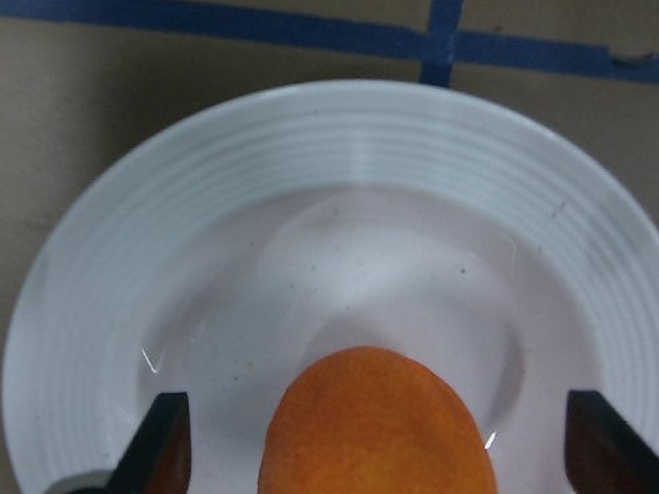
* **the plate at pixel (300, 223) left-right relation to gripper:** left
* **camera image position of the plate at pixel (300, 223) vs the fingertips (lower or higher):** higher
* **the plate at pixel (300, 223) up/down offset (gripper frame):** 4.2 centimeters up
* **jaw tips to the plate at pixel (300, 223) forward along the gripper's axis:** 3.7 centimeters
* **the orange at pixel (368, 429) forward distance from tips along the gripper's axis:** 0.6 centimeters
